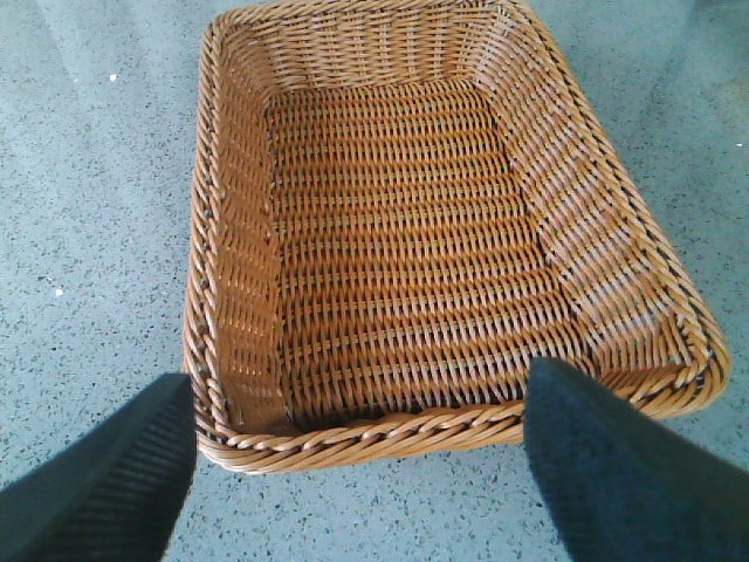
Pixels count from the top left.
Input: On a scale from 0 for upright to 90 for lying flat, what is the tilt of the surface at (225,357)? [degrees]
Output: around 20 deg
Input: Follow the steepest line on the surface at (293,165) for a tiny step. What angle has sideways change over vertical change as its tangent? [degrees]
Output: around 88 deg
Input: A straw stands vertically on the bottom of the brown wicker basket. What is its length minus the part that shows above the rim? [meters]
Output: around 0.06 m
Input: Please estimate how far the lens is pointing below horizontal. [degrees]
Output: around 55 deg
